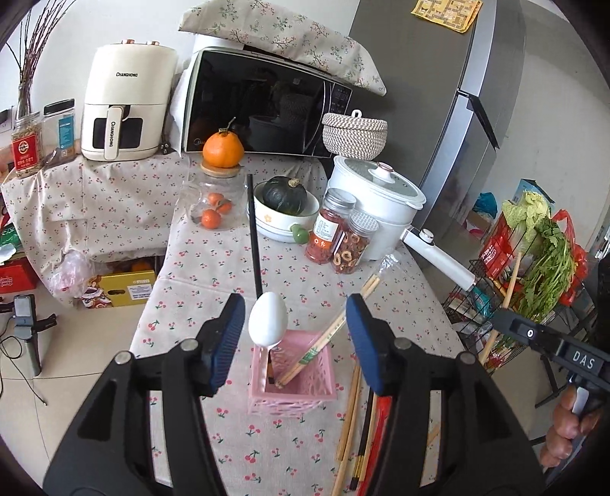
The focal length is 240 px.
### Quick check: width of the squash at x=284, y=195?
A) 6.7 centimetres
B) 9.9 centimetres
B)

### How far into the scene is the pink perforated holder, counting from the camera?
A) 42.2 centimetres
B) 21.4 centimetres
B)

